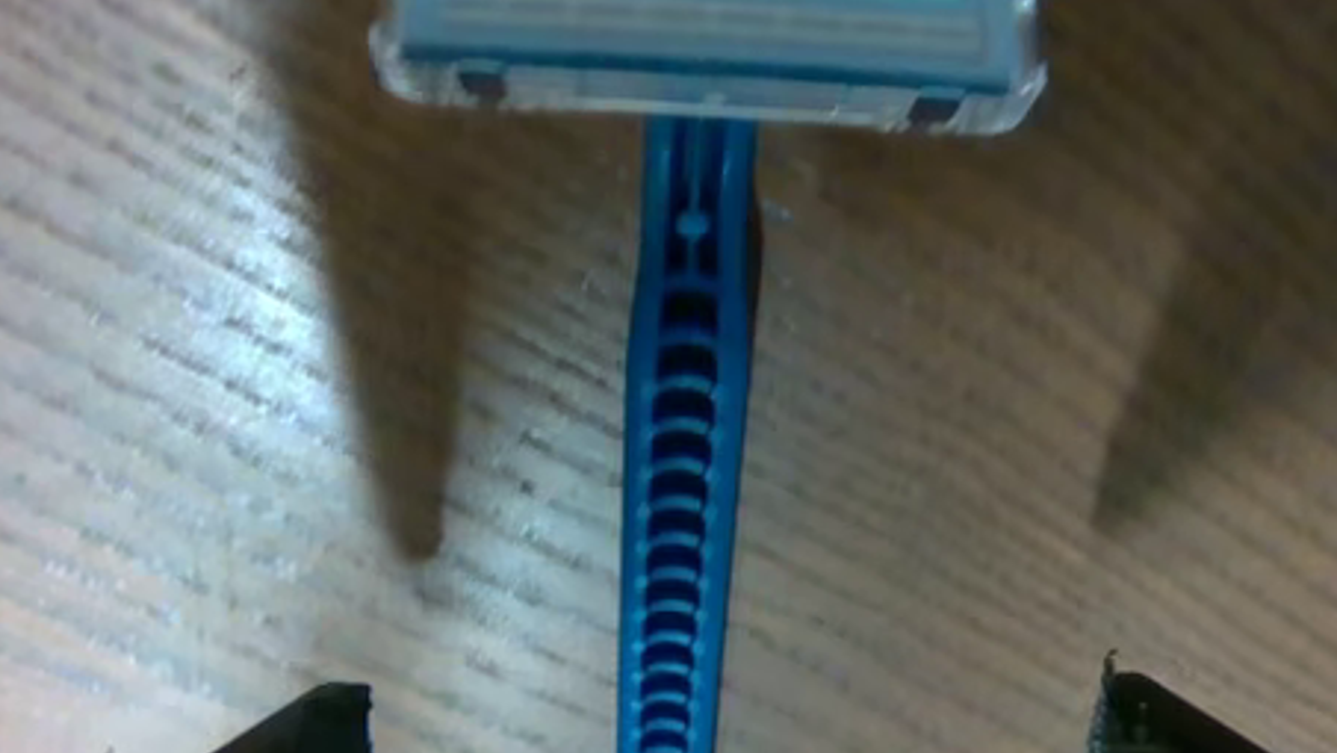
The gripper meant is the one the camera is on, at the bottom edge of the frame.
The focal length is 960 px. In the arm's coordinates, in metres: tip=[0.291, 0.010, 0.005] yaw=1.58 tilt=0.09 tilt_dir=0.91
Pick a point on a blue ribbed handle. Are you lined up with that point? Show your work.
Blue ribbed handle: at (689, 352)
Spot straight below the gripper: (698, 653)
Error right in the picture ≈ -0.001 m
Error up in the picture ≈ 0.035 m
Picture right, in the arm's axes = (cos(yaw), sin(yaw)) = (cos(1.58), sin(1.58)) = (-0.009, 1.000)
Picture up, in the arm's axes = (-sin(yaw), cos(yaw)) = (-1.000, -0.009)
Move = error right × picture right + error up × picture up = -0.001 × (-0.009, 1.000) + 0.035 × (-1.000, -0.009) = (-0.035, -0.001) m
New position = tip + move = (0.291, 0.010) + (-0.035, -0.001) = (0.256, 0.009) m
Distance to move = √((-0.035)² + (-0.001)²) = 0.035 m
Lined up (within 0.02 m)? 0.035 ≥ 0.02, so no
